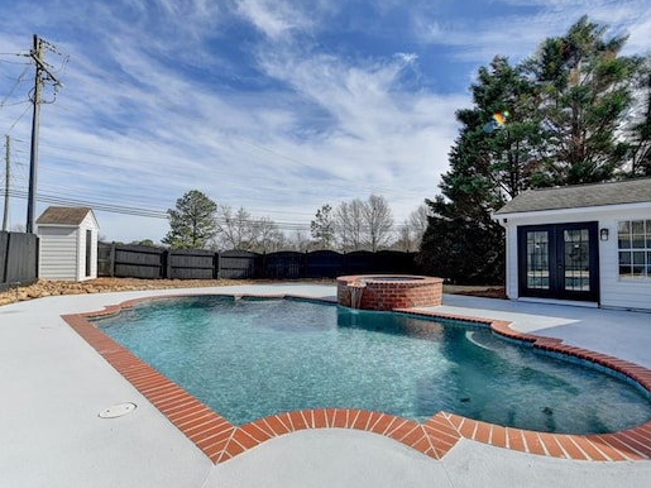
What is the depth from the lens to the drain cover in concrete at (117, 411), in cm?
289.3
